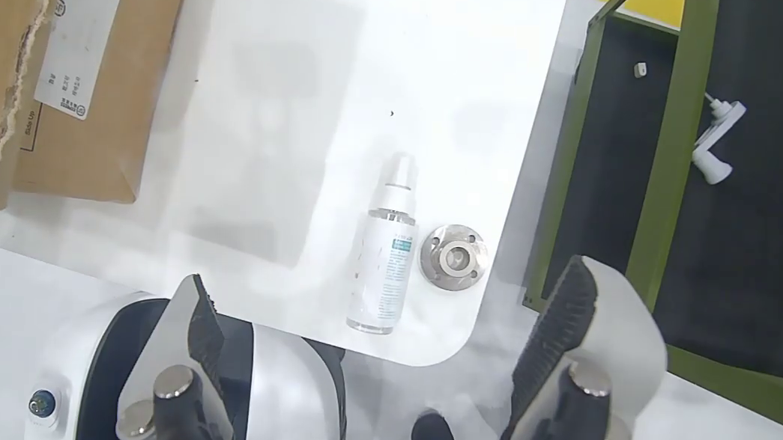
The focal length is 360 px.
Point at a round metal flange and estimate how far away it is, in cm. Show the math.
Location: (455, 256)
Endpoints: (420, 261), (488, 254)
Apparent span = sqrt((488 - 420)^2 + (261 - 254)^2) = 68 px
True span: about 5.8 cm
Depth = focal length * true span / apparent span = 360 * 5.8 / 68 = 30.7 cm
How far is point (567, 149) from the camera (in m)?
0.785
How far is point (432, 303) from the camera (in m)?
0.315
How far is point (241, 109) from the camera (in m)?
0.307
